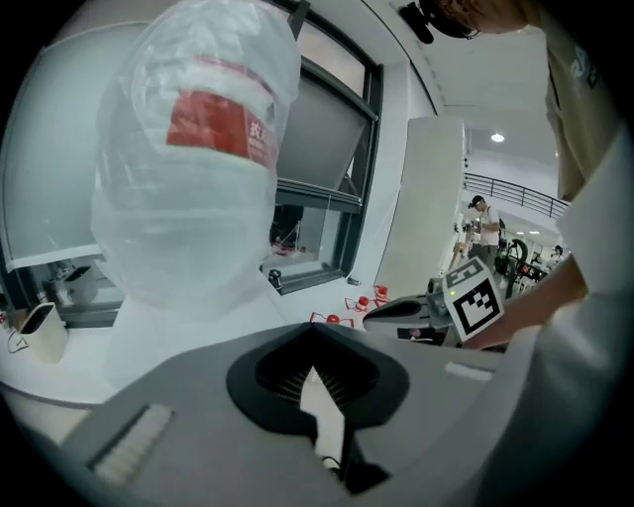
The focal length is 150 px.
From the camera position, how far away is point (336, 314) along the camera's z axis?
92.1cm

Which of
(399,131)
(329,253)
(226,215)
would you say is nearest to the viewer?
(226,215)

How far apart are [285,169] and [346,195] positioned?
482mm

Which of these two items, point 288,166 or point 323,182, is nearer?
point 288,166

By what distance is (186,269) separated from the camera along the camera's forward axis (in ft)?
0.426

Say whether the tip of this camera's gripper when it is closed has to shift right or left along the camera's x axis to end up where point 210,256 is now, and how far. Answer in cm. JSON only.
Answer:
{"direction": "left", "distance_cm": 12.3}

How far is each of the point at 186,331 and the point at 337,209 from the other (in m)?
1.051

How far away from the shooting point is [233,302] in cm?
19.9

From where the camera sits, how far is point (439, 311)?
15.4 cm

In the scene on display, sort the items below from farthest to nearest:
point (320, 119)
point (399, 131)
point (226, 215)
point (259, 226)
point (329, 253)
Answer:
point (329, 253), point (399, 131), point (320, 119), point (259, 226), point (226, 215)

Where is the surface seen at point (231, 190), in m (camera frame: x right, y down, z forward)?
(-0.084, -0.062, 0.134)

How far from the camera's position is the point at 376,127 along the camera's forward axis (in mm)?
983

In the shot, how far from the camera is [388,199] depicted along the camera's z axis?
1.045m

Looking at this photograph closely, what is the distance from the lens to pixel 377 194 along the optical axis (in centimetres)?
111.1

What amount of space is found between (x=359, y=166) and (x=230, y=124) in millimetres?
1290

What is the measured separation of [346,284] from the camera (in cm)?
130.1

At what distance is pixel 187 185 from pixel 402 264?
47.08 inches

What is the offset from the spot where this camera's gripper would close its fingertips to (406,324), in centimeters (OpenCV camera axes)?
(11.4, 4.3, 5.7)

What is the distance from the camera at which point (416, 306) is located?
7.96 inches

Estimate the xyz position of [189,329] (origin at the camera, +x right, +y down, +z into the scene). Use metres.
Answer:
(-0.155, 0.097, 0.142)

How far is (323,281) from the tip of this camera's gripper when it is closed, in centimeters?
116.7

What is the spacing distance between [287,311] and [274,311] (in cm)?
2.6

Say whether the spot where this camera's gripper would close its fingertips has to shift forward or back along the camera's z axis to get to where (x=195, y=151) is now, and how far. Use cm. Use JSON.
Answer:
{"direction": "back", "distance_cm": 1.9}

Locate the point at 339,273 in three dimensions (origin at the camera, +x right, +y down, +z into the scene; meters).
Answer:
(0.242, 0.212, 1.412)

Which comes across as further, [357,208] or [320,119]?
[357,208]

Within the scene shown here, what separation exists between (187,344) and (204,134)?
0.725 ft

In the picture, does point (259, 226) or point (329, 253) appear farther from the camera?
point (329, 253)
